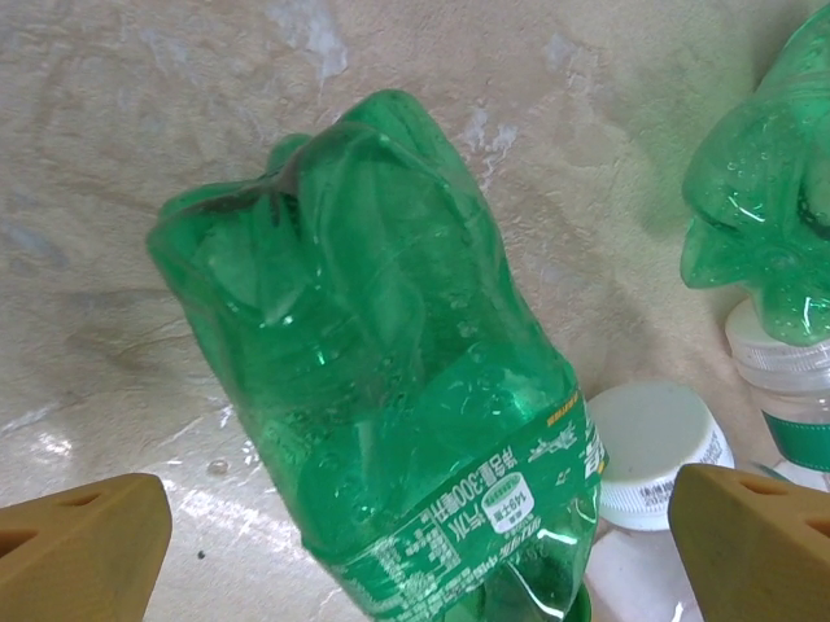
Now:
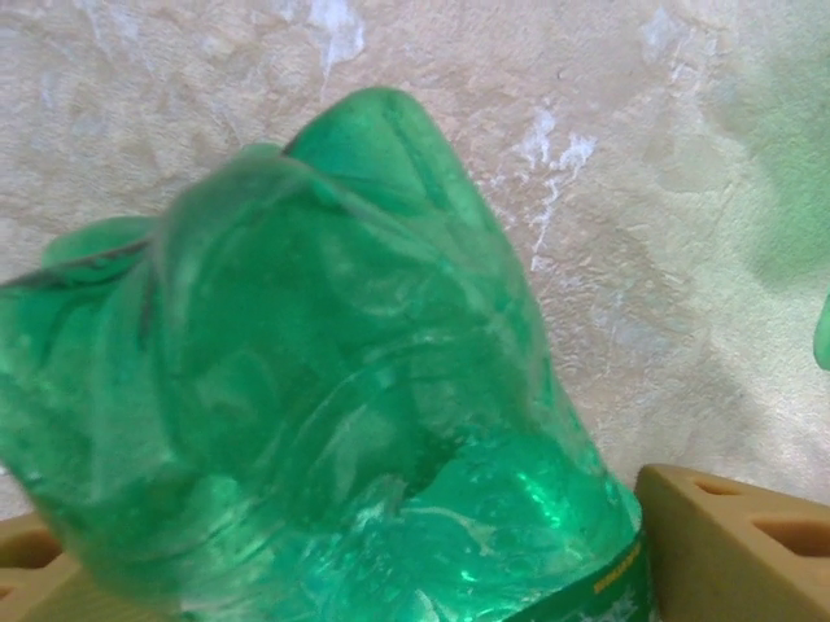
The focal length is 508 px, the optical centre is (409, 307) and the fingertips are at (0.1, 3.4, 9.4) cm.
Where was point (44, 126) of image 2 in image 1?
[119, 126]
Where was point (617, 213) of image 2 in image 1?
[537, 182]
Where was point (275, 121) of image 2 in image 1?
[285, 119]
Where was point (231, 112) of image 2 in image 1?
[254, 113]
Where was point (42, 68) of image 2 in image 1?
[118, 84]
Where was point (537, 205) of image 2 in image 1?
[478, 178]
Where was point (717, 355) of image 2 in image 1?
[621, 290]
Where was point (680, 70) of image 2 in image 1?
[573, 78]
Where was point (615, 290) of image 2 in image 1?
[540, 241]
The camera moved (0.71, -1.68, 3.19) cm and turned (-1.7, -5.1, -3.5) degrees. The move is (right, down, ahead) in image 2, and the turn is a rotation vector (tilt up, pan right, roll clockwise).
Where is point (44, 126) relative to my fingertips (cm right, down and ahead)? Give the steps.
In image 1: (119, 126)
Lens distortion: small
With the camera's turn undone = (119, 126) rotated by (1.7, 5.1, 3.5) degrees = (185, 102)
Parallax in x = 185 - 44 = 141 px
Pixels from centre = 185 - 409 = -224 px
Depth = (focal length * move right - pixels from centre * move ahead) / parallax = (508 * 0.71 - (-224) * 3.19) / 141 = (360.68 - (-714.56)) / 141 = 1075.24 / 141 = 7.6 cm
Right of the camera = (x - centre x) * depth / focal length = (44 - 409) * 7.6 / 508 = -5.5 cm
Down from the camera = (y - centre y) * depth / focal length = (126 - 307) * 7.6 / 508 = -2.7 cm
Offset = (right, down, depth) - fingertips = (-5.5, -2.7, 7.6) - (0.1, 3.4, 9.4) = (-5.6, -6.1, -1.8) cm
Between the fingers? no
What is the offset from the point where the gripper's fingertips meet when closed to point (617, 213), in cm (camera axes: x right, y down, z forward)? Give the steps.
In image 1: (537, 182)
Lens distortion: small
With the camera's turn undone = (537, 182) rotated by (1.7, 5.1, 3.5) degrees = (596, 172)
Parallax in y = 172 - 213 = -41 px
Pixels from centre = 172 - 307 = -135 px
Depth = (focal length * move down - pixels from centre * move ahead) / parallax = (508 * (-1.68) - (-135) * 3.19) / (-41) = (-853.44 - (-430.65)) / (-41) = -422.79 / (-41) = 10.3 cm
Right of the camera = (x - centre x) * depth / focal length = (617 - 409) * 10.3 / 508 = 4.2 cm
Down from the camera = (y - centre y) * depth / focal length = (213 - 307) * 10.3 / 508 = -1.9 cm
Offset = (right, down, depth) - fingertips = (4.2, -1.9, 10.3) - (0.1, 3.4, 9.4) = (4.1, -5.3, 0.9) cm
Between the fingers? no
